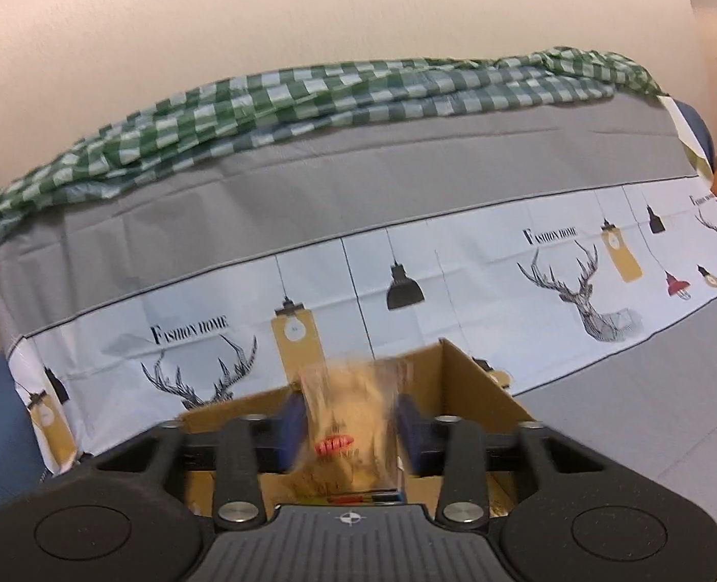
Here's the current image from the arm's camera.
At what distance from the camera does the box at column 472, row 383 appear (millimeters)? Roughly 325 mm from the viewpoint.
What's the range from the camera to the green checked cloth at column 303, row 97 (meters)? Approximately 0.528 m.
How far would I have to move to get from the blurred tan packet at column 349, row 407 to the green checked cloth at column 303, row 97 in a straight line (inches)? Looks like 21.0 in.
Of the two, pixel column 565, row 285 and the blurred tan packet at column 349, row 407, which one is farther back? Pixel column 565, row 285, it's more distant.
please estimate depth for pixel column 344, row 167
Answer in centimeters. Its depth is about 55.2 cm.
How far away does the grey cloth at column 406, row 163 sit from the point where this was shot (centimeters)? Maybe 57.3 cm.
